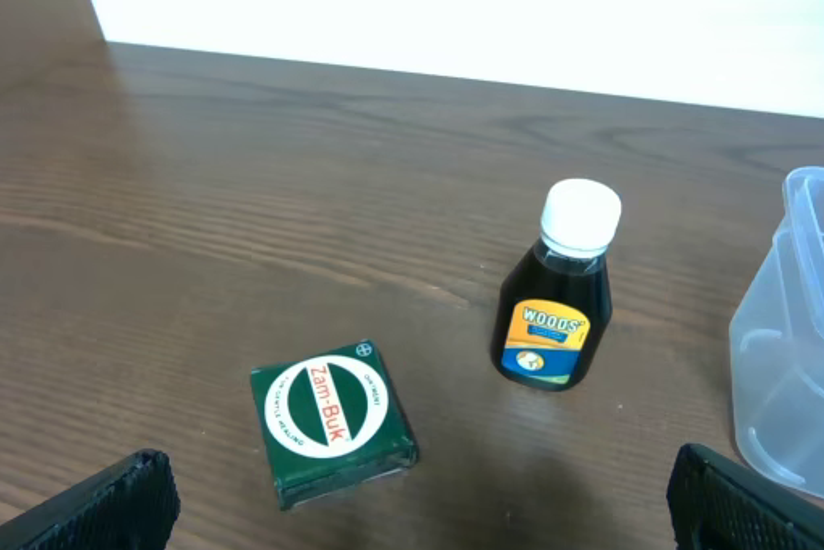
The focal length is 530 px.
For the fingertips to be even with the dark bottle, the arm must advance 0.141 m.
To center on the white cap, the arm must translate right.
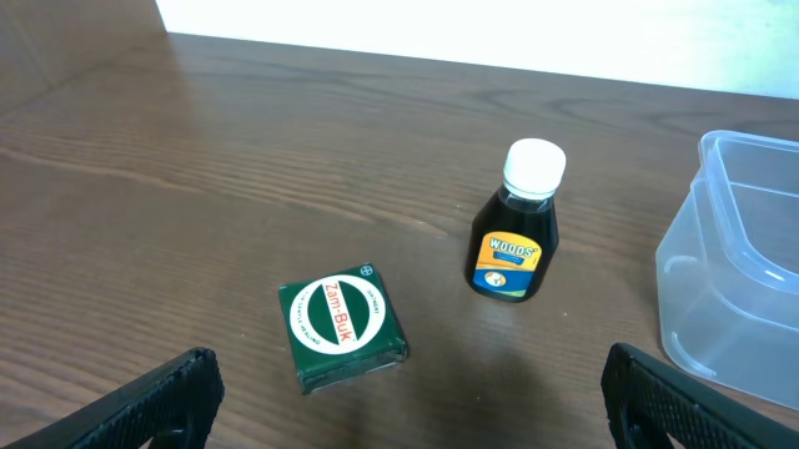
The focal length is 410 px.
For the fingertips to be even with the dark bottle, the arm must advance 0.141 m.
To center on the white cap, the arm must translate right.
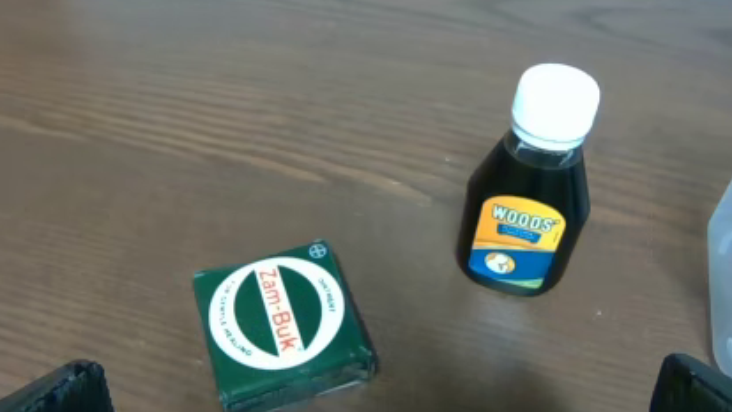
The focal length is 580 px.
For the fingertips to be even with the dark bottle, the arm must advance 0.141 m.
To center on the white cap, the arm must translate right.
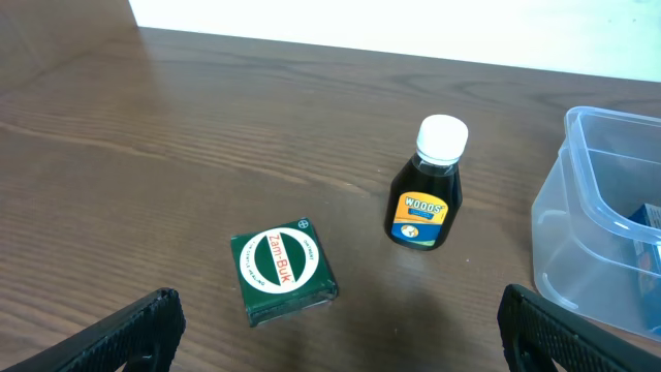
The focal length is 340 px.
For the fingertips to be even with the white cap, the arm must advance 0.138 m.
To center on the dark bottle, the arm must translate right.
